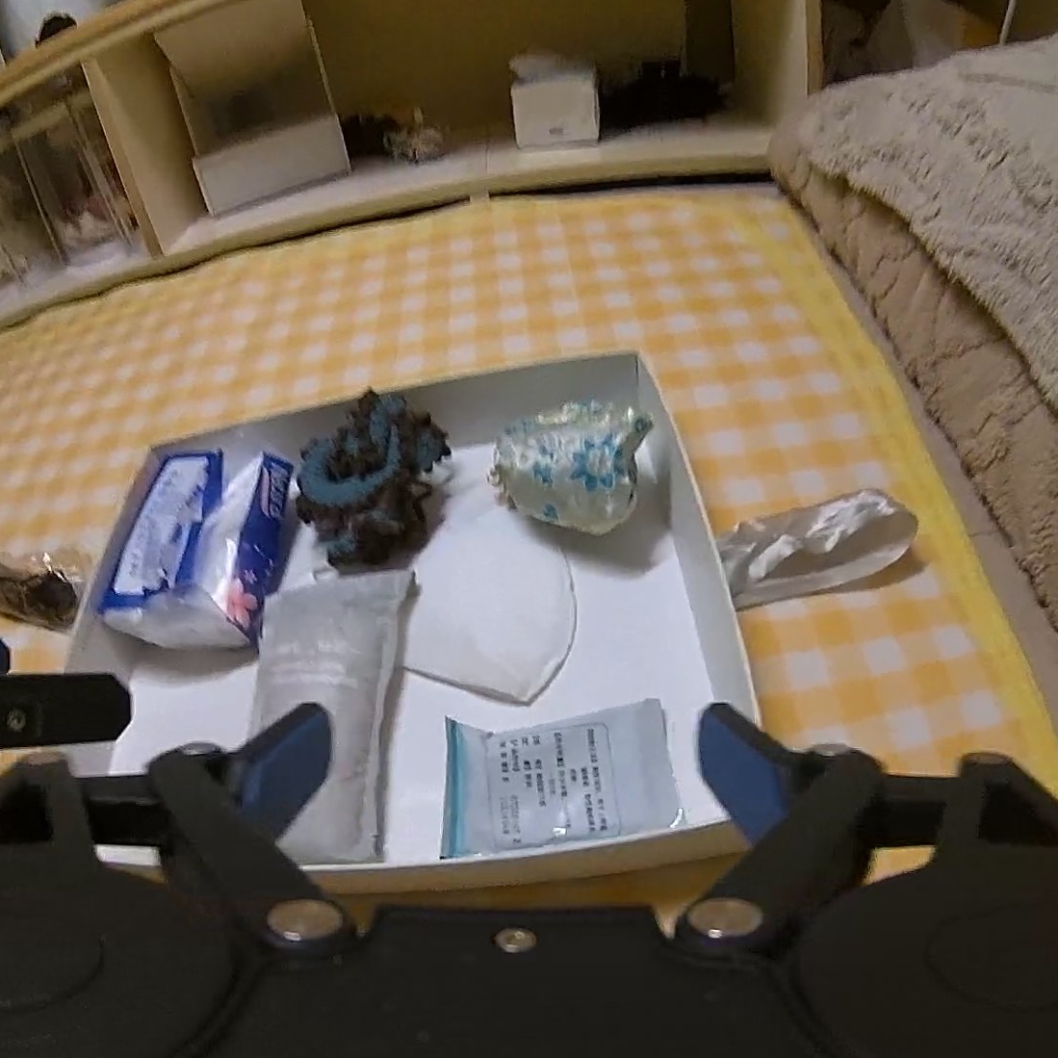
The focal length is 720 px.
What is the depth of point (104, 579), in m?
0.353
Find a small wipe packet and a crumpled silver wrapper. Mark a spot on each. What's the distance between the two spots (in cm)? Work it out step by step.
Small wipe packet: pixel (554, 784), depth ≈ 27.6 cm
Crumpled silver wrapper: pixel (824, 543), depth ≈ 33.9 cm
Gap across the image ≈ 16.9 cm
Depth gap = 33.9 - 27.6 = 6.3 cm
Distance = sqrt(gap across the image^2 + depth gap^2) = sqrt(16.9^2 + 6.3^2) = 18.0 cm
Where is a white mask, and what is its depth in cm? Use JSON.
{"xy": [497, 620], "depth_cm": 34.4}
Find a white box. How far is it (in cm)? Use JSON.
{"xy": [728, 630], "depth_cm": 28.0}
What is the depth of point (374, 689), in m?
0.313
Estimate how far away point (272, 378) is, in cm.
52.0
